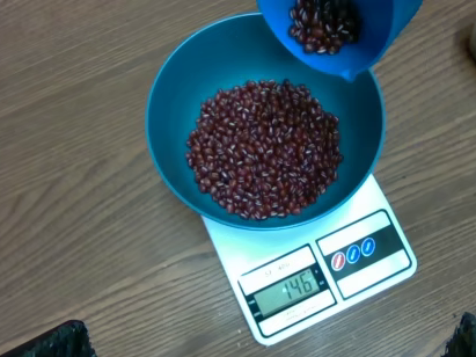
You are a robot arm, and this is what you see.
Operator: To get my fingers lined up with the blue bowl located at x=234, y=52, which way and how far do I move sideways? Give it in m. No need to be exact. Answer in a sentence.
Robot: The horizontal offset in the image from the tool tip to the blue bowl located at x=234, y=52 is 0.03 m to the left.
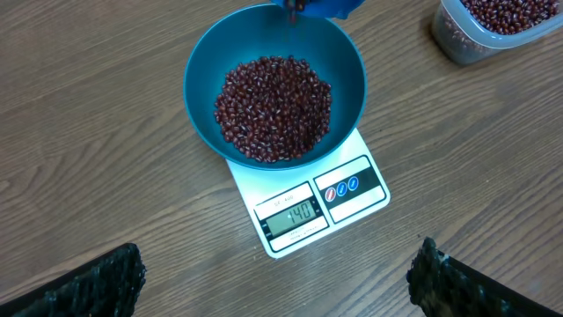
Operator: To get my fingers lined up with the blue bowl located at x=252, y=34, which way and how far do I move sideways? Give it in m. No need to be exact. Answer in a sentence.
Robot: The horizontal offset in the image from the tool tip to the blue bowl located at x=252, y=34 is 0.03 m to the left.
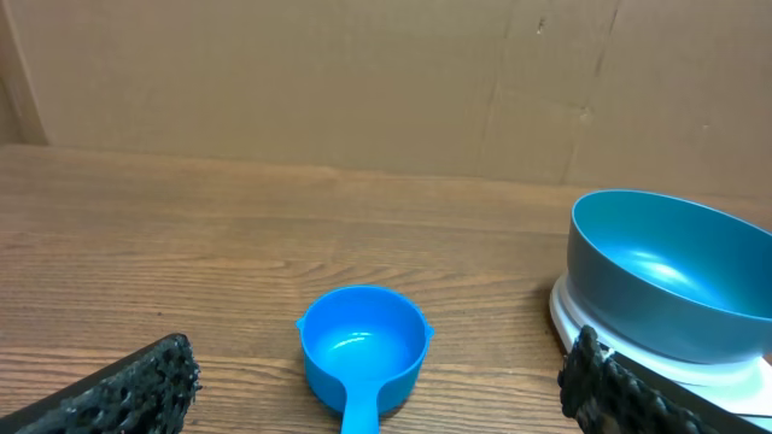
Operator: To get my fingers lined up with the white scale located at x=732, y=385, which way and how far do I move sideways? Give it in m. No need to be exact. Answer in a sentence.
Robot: The horizontal offset in the image from the tool tip to the white scale located at x=732, y=385 is 0.24 m to the right.
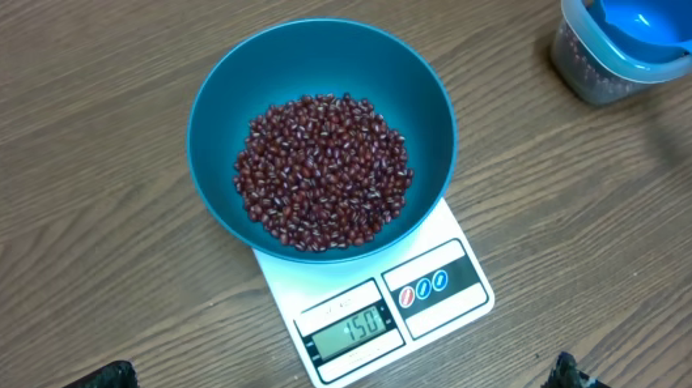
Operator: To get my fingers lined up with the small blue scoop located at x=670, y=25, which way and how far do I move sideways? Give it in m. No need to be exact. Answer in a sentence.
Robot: The horizontal offset in the image from the tool tip to the small blue scoop located at x=670, y=25 is 0.28 m to the right.
